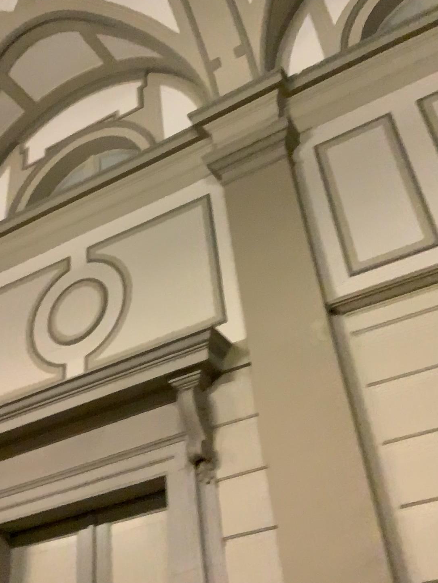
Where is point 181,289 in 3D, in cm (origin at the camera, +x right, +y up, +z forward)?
(-29, 1, 497)

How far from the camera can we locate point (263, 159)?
4953mm

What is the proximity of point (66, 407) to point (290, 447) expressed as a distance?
1711 mm

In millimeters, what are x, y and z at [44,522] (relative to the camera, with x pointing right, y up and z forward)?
(-1272, -1687, 4798)

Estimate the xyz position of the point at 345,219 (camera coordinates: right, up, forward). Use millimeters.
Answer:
(864, 492, 4471)

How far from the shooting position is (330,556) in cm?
341

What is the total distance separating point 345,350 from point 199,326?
3.20 ft

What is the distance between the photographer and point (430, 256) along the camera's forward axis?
405 centimetres

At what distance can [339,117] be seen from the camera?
495cm

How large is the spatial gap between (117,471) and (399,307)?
2.15 m

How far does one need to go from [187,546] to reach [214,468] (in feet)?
1.80

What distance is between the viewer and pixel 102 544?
4.54 metres

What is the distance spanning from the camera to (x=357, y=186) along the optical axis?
4562 mm

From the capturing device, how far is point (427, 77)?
15.4 feet

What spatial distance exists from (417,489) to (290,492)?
2.21 ft

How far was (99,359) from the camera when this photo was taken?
4981 mm

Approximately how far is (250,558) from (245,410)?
0.86 m

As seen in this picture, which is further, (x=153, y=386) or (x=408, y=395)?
(x=153, y=386)

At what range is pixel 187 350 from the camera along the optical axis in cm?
431
